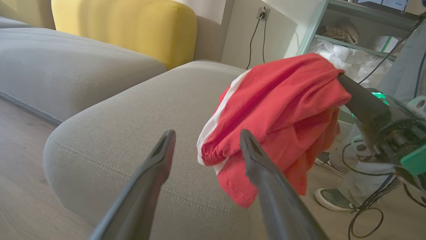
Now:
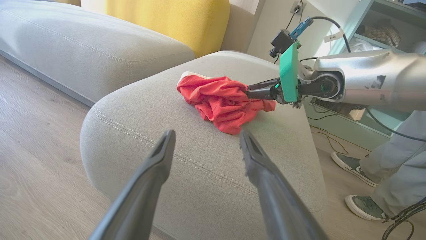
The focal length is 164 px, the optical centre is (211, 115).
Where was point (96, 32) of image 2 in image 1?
[63, 58]
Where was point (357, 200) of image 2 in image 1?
[325, 193]
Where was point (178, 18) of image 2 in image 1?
[147, 34]
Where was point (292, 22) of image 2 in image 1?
[258, 28]
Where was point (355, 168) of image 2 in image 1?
[327, 162]
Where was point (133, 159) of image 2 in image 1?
[83, 178]
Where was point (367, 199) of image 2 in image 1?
[334, 192]
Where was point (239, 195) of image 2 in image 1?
[171, 202]
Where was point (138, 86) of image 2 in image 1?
[93, 109]
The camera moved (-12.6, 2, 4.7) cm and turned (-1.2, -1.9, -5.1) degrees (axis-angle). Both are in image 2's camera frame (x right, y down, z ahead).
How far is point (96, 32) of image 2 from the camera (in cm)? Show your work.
Match in image 1: (63, 58)
Lens distortion: too large to triangulate
Depth by eye ≈ 66.4 cm
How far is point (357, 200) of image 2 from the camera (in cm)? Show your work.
Match in image 1: (325, 193)
Lens distortion: too large to triangulate
Depth by eye ≈ 70.5 cm
